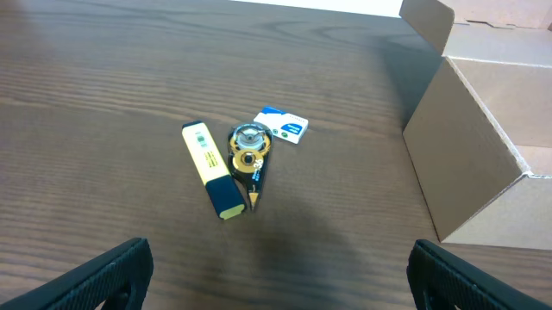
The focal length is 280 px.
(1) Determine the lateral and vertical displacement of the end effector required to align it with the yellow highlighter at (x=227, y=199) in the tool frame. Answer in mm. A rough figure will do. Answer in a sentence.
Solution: Move the gripper 42 mm to the left and 64 mm down.
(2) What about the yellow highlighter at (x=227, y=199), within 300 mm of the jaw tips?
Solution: yes
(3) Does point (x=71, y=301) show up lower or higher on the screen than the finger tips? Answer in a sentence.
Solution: In the frame, point (x=71, y=301) appears lower than the finger tips.
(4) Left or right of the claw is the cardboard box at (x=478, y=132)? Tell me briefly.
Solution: My answer: right.
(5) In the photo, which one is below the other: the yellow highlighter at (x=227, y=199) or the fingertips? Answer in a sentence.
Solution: The fingertips appear below the yellow highlighter at (x=227, y=199) in the photo.
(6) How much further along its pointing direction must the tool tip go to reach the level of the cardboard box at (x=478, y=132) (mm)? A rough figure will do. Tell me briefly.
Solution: The cardboard box at (x=478, y=132): 116 mm.
